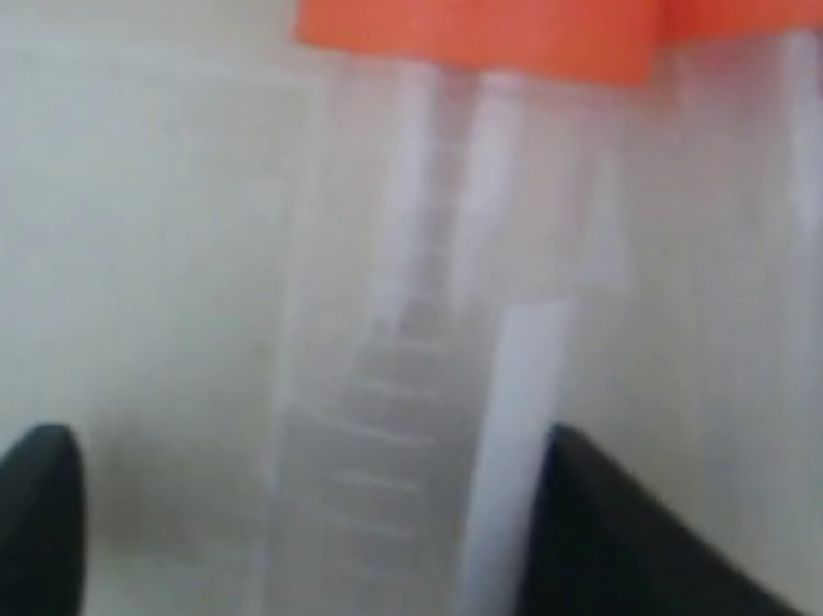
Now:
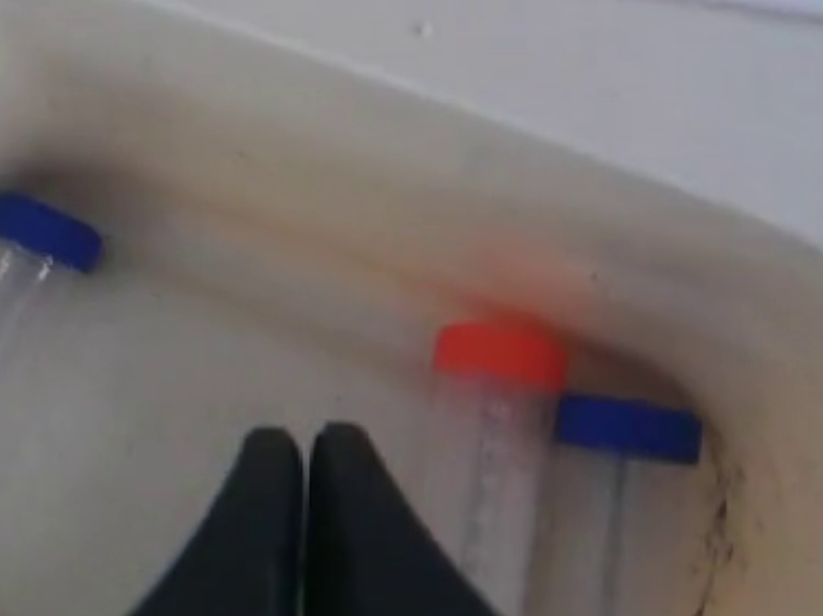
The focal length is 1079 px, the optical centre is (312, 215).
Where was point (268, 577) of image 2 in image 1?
on the gripper
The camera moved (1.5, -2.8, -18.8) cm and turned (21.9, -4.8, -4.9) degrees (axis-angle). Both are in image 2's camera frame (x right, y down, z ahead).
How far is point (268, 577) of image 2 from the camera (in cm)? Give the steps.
Same point in image 1: it moves with the camera, so can't triangulate
Estimated depth: about 8.5 cm
